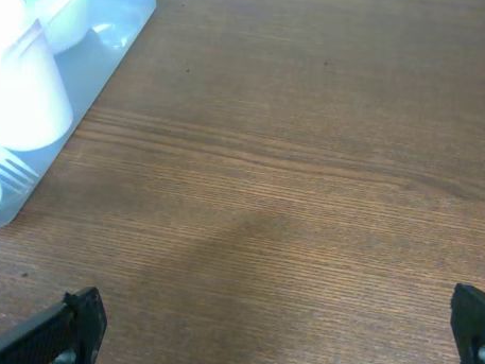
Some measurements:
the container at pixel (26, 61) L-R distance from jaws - Left 145 millimeters.
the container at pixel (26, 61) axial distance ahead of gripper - 140 millimeters.
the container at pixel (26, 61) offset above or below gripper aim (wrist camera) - Up 51 millimeters.
